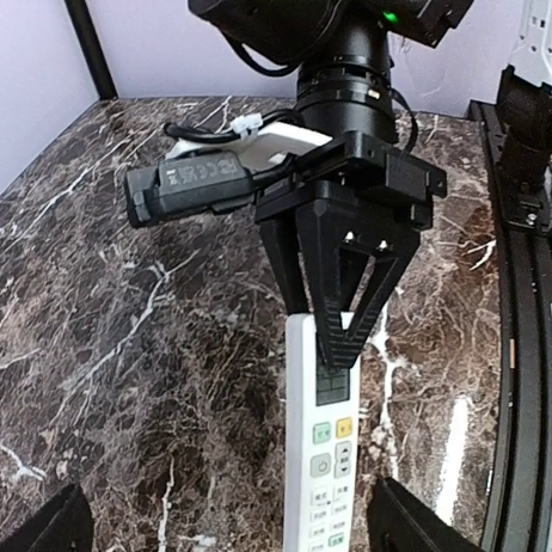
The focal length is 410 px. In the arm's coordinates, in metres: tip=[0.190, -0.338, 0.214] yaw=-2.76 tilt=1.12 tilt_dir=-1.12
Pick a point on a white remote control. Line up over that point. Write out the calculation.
White remote control: pixel (323, 397)
Spot straight below the gripper: (273, 549)
Offset right in the image ≈ 0.035 m
Offset up in the image ≈ 0.065 m
Image right, in the arm's axes = (cos(yaw), sin(yaw)) = (cos(-2.76), sin(-2.76)) = (-0.928, -0.372)
Image up, in the arm's axes = (-sin(yaw), cos(yaw)) = (0.372, -0.928)
Move = offset right * image right + offset up * image up = 0.035 * (-0.928, -0.372) + 0.065 * (0.372, -0.928) = (-0.008, -0.073) m
Goal = tip + move = (0.190, -0.338) + (-0.008, -0.073) = (0.182, -0.411) m
Distance to move = sqrt((-0.008)^2 + (-0.073)^2) = 0.073 m
Already lined up (within 0.02 m)? 0.073 >= 0.02, so no
